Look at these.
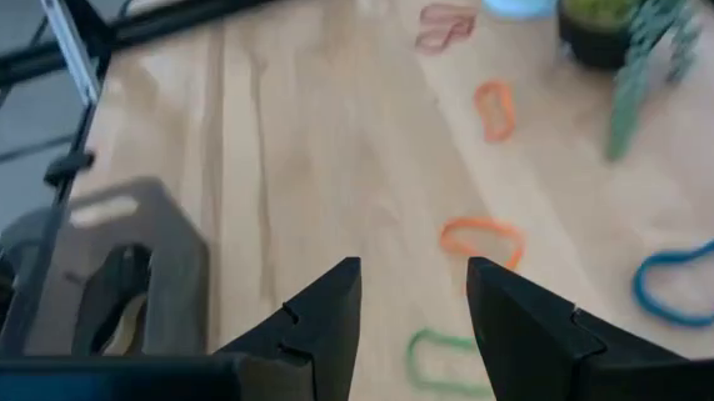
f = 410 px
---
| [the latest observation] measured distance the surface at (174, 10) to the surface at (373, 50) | 13.7 in |
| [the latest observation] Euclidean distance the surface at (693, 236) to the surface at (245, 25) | 22.7 in |
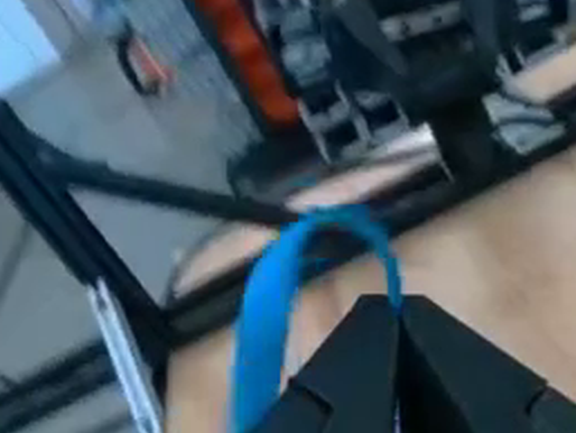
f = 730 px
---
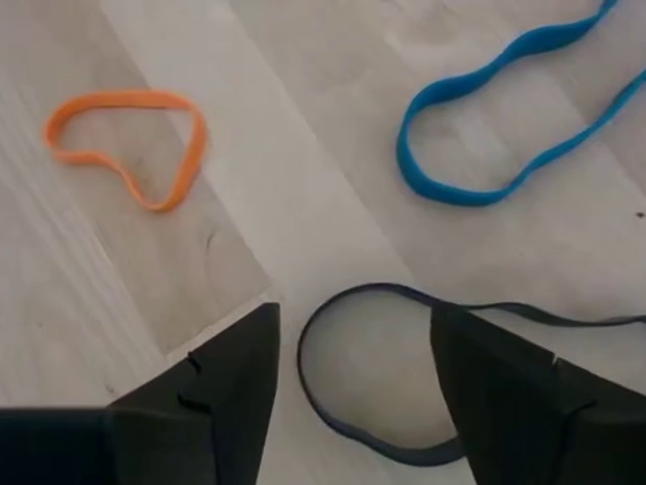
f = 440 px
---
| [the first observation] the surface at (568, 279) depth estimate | 11.0 in |
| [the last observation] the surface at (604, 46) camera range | 7.0 in |
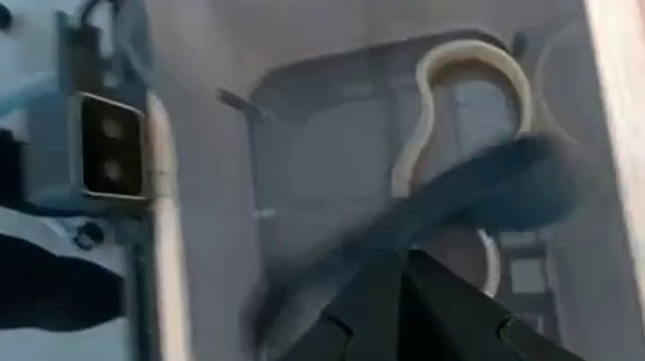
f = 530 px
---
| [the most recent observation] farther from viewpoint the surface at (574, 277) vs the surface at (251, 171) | the surface at (251, 171) |
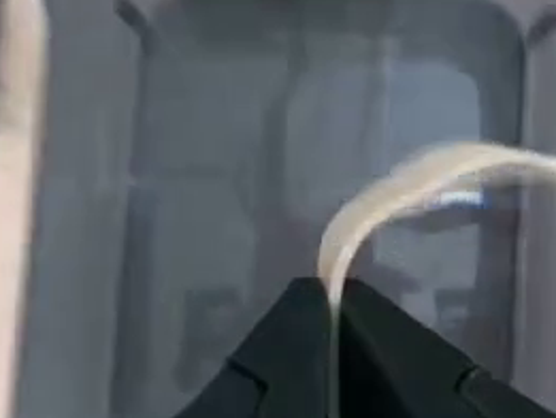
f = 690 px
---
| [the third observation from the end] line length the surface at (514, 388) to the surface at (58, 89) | 7.7 in |
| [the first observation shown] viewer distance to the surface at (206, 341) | 12.5 in |
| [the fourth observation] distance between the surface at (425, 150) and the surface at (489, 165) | 1.6 in |
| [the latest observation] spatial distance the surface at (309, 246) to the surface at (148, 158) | 2.2 in |
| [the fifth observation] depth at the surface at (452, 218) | 8.1 in |
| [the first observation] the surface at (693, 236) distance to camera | 10.8 in |
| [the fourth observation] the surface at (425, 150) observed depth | 8.6 in |
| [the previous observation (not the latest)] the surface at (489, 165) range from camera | 7.1 in |
